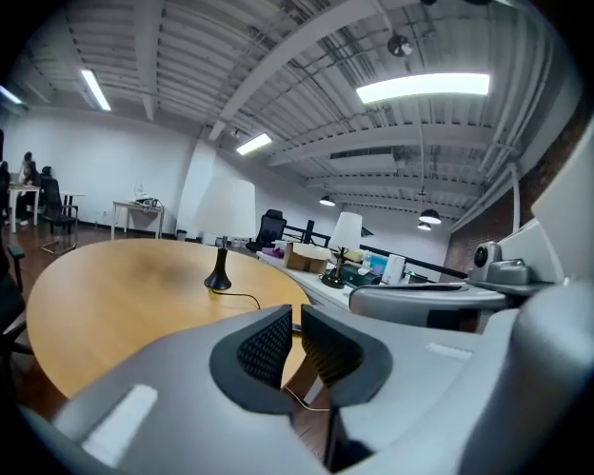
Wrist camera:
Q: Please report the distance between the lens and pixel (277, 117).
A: around 225.7 centimetres
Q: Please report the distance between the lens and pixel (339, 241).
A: around 67.8 centimetres
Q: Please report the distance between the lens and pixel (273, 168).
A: around 443.6 centimetres
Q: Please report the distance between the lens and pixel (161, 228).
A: around 236.1 centimetres
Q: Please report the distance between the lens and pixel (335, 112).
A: around 185.0 centimetres
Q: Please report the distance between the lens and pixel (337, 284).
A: around 69.1 centimetres
